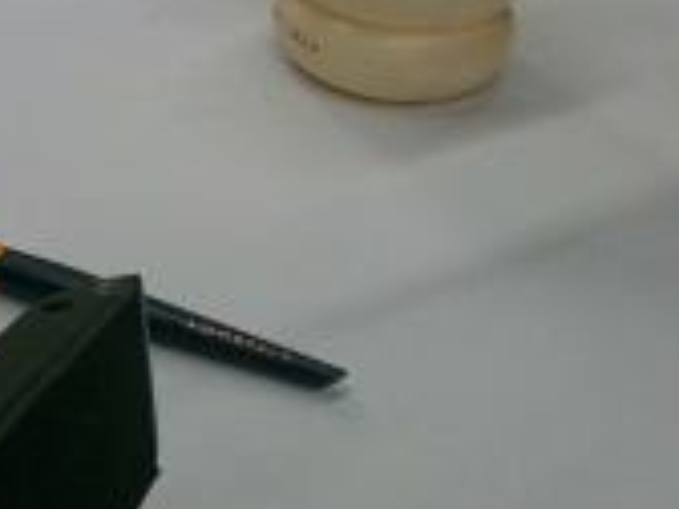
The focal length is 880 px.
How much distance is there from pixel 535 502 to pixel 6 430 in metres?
0.17

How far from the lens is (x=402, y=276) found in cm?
28.0

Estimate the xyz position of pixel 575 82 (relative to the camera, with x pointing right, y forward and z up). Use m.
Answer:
(0.107, 0.389, 0.078)

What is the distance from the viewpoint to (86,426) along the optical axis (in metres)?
0.08

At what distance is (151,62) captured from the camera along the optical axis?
369 mm

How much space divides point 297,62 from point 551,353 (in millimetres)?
172

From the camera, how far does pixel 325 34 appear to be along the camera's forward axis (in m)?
0.35

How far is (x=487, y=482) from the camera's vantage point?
0.22 meters

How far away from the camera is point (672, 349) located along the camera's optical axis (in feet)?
0.86

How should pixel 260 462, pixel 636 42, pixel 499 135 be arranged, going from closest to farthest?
pixel 260 462 < pixel 499 135 < pixel 636 42

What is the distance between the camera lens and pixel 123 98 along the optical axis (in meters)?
0.34

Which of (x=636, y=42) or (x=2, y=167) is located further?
(x=636, y=42)

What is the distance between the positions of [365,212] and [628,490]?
0.13 metres

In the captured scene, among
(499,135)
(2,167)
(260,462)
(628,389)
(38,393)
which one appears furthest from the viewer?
(499,135)

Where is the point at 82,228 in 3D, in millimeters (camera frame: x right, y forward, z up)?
(-80, 285, 8)

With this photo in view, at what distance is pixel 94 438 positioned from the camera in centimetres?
8.0

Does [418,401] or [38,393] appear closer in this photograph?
[38,393]

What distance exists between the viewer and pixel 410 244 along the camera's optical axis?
0.962 ft

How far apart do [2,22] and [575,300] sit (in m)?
0.27

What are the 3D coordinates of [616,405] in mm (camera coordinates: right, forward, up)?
(79, 245, -43)

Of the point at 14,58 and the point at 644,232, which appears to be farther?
the point at 14,58

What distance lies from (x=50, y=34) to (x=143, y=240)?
0.14m

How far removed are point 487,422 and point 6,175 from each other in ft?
0.59
